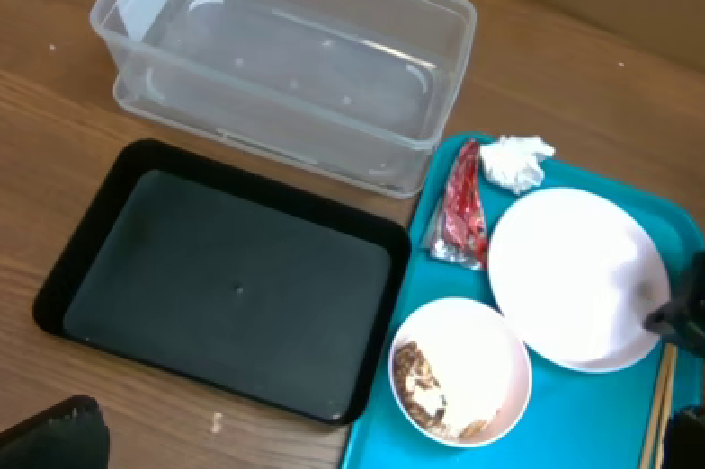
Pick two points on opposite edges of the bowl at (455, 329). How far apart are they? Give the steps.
Physical size ~ 12.0 cm
Edge pixels: (460, 299), (460, 446)
Size in the image = 446 - 299 = 147 px
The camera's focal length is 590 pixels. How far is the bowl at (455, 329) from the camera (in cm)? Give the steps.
Depth = focal length * physical size / size in the image = 590 * 12.0 / 147 = 48.2 cm
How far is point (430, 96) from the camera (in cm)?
64.0
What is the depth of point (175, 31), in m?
0.612
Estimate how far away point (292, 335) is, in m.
0.508
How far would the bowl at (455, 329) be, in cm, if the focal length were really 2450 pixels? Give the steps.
Depth = focal length * physical size / size in the image = 2450 * 12.0 / 147 = 200.0 cm
